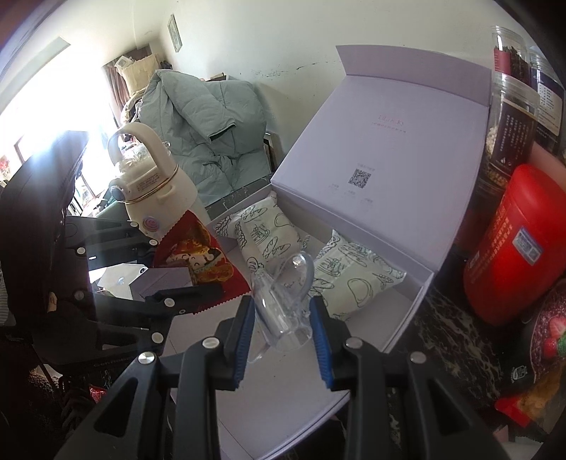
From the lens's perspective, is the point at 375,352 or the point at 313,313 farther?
the point at 313,313

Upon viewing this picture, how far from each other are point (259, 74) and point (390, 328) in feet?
2.950

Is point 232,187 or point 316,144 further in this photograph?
point 232,187

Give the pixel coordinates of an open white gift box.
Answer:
(406,311)

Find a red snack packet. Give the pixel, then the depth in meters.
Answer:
[198,258], 0.150 meters

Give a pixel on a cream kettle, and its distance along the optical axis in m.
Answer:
(155, 191), 0.206 m

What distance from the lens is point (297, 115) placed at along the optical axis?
2.081 ft

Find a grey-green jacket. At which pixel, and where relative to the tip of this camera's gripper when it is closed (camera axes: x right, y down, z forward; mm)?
[205, 124], offset (-265, -459, 512)

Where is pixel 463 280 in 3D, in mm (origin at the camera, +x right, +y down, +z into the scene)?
(213, 41, 184)

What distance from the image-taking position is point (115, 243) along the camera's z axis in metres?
0.129

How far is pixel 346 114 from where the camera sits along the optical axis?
0.238 metres

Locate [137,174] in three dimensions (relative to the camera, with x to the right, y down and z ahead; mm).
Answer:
(-154, -75, 187)

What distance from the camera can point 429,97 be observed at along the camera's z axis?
0.175 m

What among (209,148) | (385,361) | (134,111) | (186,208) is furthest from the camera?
(134,111)

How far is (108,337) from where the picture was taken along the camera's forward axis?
81mm

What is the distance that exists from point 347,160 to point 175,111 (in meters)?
0.757

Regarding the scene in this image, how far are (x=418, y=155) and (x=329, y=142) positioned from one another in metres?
0.110

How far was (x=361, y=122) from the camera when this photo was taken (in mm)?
222

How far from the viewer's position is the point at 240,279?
17.2 cm

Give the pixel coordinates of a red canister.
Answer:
[512, 247]

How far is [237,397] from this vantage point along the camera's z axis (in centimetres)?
16.3

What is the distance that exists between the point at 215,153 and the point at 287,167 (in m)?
0.604
